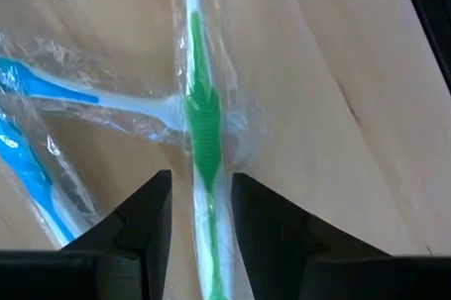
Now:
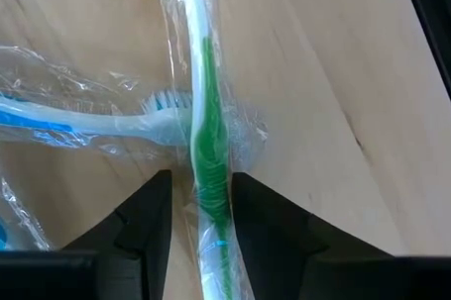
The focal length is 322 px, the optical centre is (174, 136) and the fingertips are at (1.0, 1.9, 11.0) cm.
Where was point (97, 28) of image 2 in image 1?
[120, 12]
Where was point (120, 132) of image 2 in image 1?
[141, 107]
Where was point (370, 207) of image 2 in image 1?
[367, 182]
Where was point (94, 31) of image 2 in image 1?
[117, 15]
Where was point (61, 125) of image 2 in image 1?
[92, 97]
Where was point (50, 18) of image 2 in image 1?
[82, 5]
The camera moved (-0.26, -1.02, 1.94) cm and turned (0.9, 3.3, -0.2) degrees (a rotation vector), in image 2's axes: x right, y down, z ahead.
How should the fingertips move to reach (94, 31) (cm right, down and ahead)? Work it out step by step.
Same point in image 1: (117, 15)
Lens distortion: small, but the shift is too small to rely on once the turn is undone
Estimated depth ≈ 10.2 cm
Right of the camera = (x - centre x) * depth / focal length = (94 - 174) * 10.2 / 322 = -2.5 cm
Down from the camera = (y - centre y) * depth / focal length = (31 - 136) * 10.2 / 322 = -3.3 cm
Offset = (right, down, depth) - fingertips = (-2.5, -3.3, 10.2) - (1.0, 1.9, 11.0) = (-3.5, -5.2, -0.8) cm
Would closing now pinch that exact spot? no
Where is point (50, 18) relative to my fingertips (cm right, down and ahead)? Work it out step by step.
Same point in image 1: (82, 5)
Lens distortion: small
With the camera's turn undone = (82, 5) rotated by (-0.9, -3.3, 0.2) degrees = (63, 8)
Shift in x = 63 - 50 = 13 px
Pixels from centre = 63 - 174 = -111 px
Depth = (focal length * move right - pixels from centre * move ahead) / shift = (322 * (-0.26) - (-111) * 1.94) / 13 = (-83.72 - (-215.34)) / 13 = 131.62 / 13 = 10.1 cm
Right of the camera = (x - centre x) * depth / focal length = (50 - 174) * 10.1 / 322 = -3.9 cm
Down from the camera = (y - centre y) * depth / focal length = (18 - 136) * 10.1 / 322 = -3.7 cm
Offset = (right, down, depth) - fingertips = (-3.9, -3.7, 10.1) - (1.0, 1.9, 11.0) = (-4.9, -5.6, -0.9) cm
Would closing now pinch that exact spot? no
